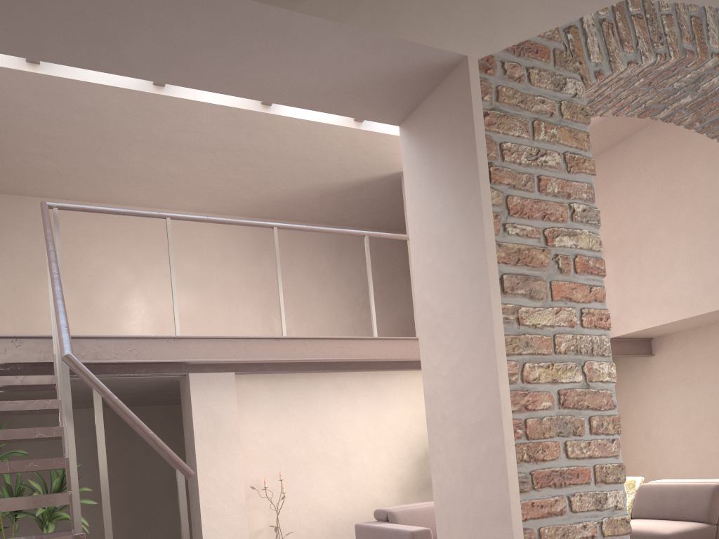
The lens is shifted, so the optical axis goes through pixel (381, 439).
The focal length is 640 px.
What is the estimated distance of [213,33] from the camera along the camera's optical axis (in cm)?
155

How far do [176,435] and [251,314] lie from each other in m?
1.76

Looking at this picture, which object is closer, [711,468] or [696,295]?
[696,295]

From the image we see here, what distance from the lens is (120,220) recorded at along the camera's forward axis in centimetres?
721

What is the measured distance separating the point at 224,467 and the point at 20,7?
14.3 feet

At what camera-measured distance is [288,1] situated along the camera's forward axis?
1.49 meters

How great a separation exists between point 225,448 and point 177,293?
2.77m

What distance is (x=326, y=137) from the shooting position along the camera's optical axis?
6.11 m

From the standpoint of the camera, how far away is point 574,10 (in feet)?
6.32

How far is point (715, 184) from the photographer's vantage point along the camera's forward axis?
19.3 ft

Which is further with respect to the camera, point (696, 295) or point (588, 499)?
point (696, 295)

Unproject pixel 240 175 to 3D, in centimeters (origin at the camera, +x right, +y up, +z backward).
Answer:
(-149, 280, -676)

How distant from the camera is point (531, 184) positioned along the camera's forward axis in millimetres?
1809

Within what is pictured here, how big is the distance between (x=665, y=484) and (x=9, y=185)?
704 cm

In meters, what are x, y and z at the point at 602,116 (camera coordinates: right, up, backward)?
(0.88, 1.28, -2.52)

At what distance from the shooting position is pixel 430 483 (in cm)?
675

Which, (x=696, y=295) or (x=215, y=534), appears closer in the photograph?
(x=215, y=534)

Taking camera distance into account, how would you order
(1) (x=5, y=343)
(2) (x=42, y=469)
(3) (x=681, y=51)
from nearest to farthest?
(3) (x=681, y=51) < (2) (x=42, y=469) < (1) (x=5, y=343)

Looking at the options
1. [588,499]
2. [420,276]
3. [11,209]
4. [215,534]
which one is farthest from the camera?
[11,209]

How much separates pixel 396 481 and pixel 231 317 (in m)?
2.98

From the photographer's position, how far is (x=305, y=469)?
6110 mm

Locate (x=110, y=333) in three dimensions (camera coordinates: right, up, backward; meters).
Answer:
(-3.01, 1.18, -7.08)

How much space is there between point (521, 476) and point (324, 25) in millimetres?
1239
